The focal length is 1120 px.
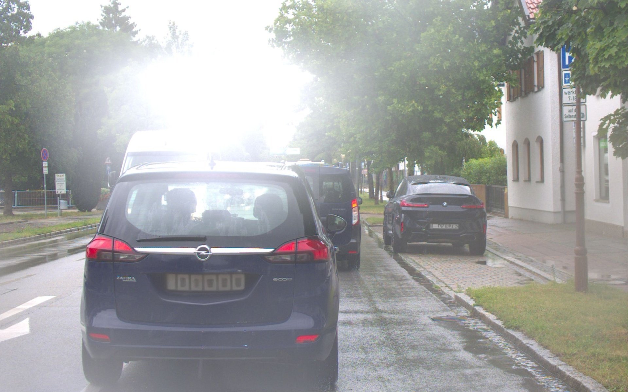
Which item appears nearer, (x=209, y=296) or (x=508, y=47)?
(x=209, y=296)

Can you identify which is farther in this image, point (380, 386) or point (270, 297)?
point (380, 386)

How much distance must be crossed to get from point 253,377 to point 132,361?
2.55 feet

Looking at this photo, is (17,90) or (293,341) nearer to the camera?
(293,341)

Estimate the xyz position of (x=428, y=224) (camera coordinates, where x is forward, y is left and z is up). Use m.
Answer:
(22.40, -2.34, -0.65)

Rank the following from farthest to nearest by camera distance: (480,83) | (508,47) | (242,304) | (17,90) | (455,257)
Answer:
(17,90) → (508,47) → (480,83) → (455,257) → (242,304)

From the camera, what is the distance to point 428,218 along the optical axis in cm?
2241

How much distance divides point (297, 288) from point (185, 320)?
2.45ft

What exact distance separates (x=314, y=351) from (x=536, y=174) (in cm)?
3292

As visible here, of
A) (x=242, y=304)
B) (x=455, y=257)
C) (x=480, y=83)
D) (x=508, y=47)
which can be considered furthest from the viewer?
(x=508, y=47)

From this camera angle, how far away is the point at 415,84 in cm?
3456

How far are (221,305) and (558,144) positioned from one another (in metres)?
28.5

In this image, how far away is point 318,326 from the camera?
23.6 ft

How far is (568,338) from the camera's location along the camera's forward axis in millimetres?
9949

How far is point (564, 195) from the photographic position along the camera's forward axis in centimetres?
3389

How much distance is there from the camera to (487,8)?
3561 centimetres

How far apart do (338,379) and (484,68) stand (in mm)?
27526

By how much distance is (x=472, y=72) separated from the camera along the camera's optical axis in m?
34.5

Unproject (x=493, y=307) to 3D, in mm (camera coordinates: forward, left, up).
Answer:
(12450, -2012, -1281)

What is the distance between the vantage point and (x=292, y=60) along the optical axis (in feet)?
133

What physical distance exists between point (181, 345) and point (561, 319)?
5300 millimetres

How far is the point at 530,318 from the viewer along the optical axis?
11.2 metres

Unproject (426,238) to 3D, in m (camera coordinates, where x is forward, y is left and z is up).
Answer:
(22.58, -2.30, -0.93)
